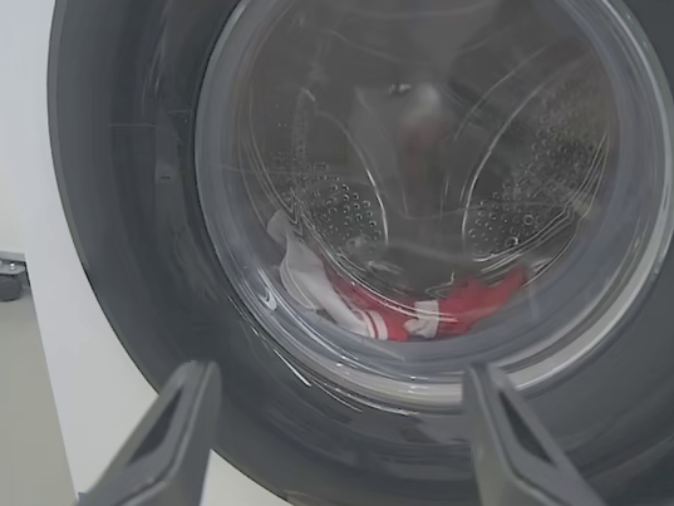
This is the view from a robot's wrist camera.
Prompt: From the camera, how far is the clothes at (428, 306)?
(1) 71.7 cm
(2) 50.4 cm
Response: 2

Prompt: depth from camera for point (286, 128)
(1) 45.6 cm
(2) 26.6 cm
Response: 1

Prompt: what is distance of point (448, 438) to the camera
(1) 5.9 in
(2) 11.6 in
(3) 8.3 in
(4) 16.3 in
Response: 4

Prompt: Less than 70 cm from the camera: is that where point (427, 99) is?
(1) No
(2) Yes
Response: 2

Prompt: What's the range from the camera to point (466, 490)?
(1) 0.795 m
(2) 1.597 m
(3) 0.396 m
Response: 3

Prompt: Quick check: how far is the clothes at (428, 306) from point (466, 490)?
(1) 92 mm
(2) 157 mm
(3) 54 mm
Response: 2

